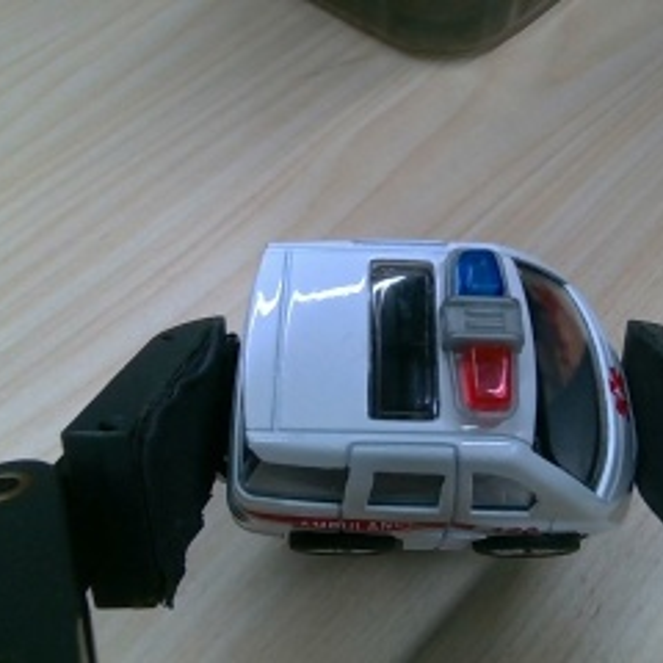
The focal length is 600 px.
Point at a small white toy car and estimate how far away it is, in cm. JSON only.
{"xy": [435, 435], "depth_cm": 7.1}
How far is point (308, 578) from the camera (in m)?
0.120
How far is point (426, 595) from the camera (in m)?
0.118
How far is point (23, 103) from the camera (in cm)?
18.6
